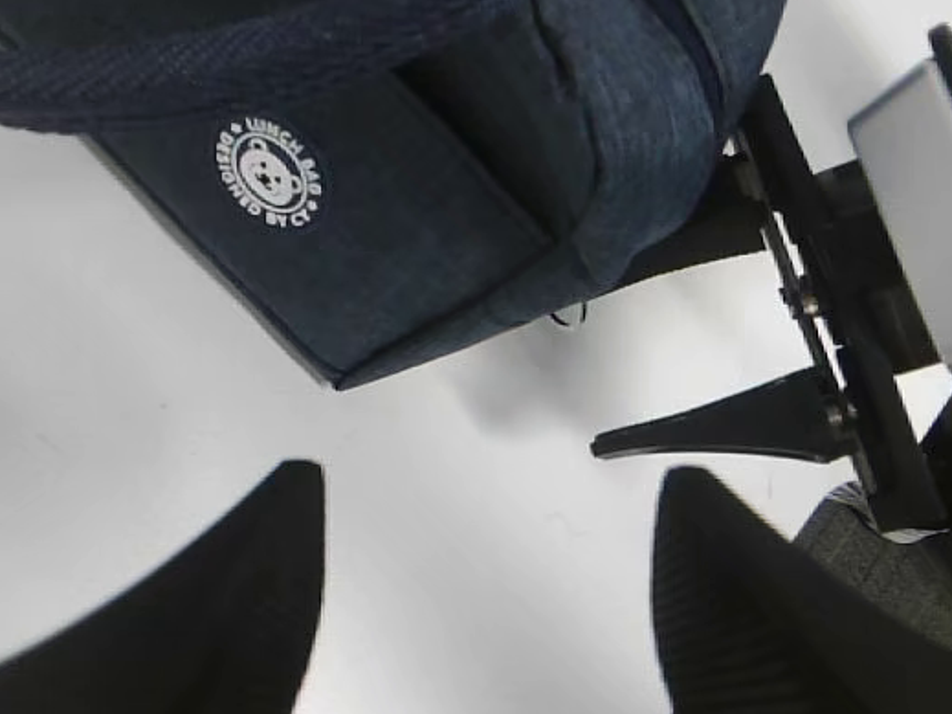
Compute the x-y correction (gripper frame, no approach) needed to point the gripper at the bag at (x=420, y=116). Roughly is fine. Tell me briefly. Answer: The gripper should go 17mm to the left and 39mm up.
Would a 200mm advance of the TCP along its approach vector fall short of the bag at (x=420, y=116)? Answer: no
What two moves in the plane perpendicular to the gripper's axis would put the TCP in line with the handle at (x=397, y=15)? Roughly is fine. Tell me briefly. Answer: You'd move 17mm to the left and 64mm up.
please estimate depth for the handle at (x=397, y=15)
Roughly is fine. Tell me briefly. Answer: The depth is 150mm.
